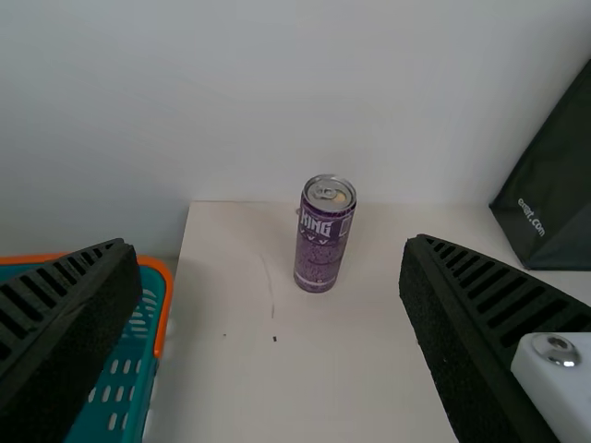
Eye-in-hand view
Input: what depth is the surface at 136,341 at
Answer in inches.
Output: Around 20.7 in
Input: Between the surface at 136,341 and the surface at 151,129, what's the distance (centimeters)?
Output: Around 30.7 cm
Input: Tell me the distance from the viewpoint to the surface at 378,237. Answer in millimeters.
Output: Around 530 mm
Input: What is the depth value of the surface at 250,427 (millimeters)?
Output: Around 353 mm
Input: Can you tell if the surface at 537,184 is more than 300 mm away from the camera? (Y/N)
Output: Y
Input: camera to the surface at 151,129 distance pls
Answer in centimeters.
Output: Around 46.1 cm
